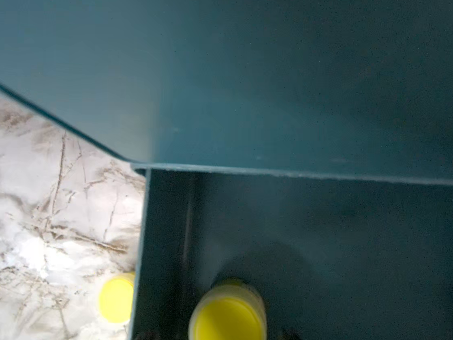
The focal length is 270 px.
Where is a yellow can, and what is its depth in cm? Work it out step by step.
Pixel: (229, 328)
Edges: (188, 330), (266, 330)
Size in pixels = 266 - 188 = 78 px
Real size ≈ 3.4 cm
Depth = focal length * real size / size in pixels = 270 * 3.4 / 78 = 11.8 cm
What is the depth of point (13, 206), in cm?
26.3
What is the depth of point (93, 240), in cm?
24.7
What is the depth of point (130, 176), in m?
0.25
